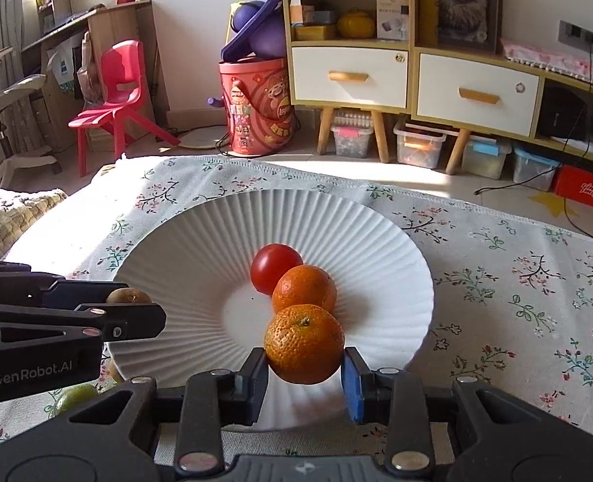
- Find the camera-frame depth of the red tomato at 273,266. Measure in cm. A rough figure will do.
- 24 cm.
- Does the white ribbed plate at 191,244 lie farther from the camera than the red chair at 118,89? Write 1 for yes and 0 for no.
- 0
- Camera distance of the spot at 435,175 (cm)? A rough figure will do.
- 111 cm.
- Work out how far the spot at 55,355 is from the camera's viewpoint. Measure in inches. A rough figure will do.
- 4 in.
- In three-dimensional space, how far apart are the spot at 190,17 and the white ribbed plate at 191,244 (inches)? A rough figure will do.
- 59 in.
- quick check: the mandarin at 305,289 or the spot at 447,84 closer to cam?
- The mandarin at 305,289.
